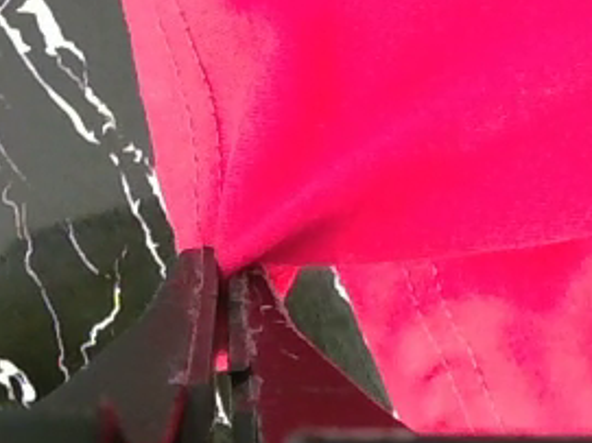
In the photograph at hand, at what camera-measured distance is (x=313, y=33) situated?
0.151 metres

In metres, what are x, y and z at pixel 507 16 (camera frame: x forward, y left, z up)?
(0.141, -0.035, 0.034)

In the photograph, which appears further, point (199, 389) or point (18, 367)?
point (18, 367)

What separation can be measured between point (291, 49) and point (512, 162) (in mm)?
43

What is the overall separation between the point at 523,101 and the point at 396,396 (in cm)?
8.3

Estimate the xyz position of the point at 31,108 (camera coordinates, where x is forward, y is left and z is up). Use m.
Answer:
(0.225, 0.072, 0.031)

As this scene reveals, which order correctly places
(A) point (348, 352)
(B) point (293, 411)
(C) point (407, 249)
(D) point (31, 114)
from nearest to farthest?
(B) point (293, 411) < (C) point (407, 249) < (A) point (348, 352) < (D) point (31, 114)

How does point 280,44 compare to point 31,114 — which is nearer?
point 280,44

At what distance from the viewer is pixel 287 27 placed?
151 millimetres

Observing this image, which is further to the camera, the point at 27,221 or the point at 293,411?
the point at 27,221

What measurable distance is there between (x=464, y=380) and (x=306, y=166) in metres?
0.064

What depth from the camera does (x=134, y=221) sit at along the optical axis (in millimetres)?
223

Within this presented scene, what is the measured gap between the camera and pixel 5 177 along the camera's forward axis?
243 mm

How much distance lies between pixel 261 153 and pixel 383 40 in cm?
2.9

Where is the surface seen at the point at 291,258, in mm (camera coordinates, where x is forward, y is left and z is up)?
(152, 1, -6)

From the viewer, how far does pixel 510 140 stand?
5.68 inches

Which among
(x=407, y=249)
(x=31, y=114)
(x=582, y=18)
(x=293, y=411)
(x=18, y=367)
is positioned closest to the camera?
(x=293, y=411)

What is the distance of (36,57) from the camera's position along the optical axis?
8.52 inches

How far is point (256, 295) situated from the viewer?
0.393 feet

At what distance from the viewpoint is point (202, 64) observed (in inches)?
6.16

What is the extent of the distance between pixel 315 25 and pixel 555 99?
0.043m

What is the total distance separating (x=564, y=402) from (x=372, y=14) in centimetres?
8.6

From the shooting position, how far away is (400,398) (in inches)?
7.76
